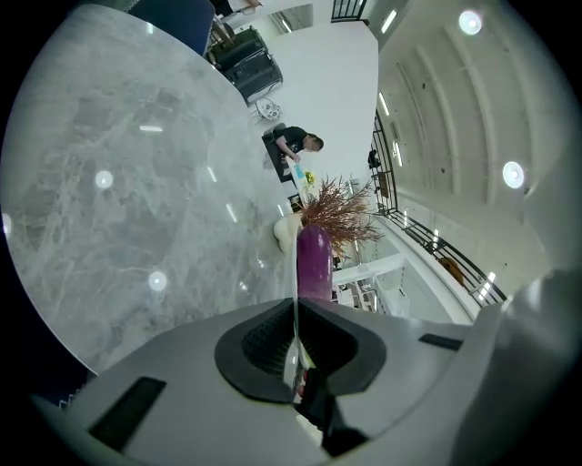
[request] Estimate the distance from the camera to pixel column 355, row 148. Answer in cm.
[reply] 262.3 cm
[request] Pixel column 336, row 210 closer than pixel column 320, row 172? Return a boolean.
[reply] True
[request] Straight-line distance, pixel column 260, row 230 to pixel column 355, row 148 (cm)?
[reply] 328.6 cm
[request] Need the closer of pixel column 204, row 157 and pixel column 391, row 207 to the camera.
[reply] Pixel column 204, row 157
[request] Camera distance of pixel column 260, row 230 (cm)?
[reply] 30.7 cm
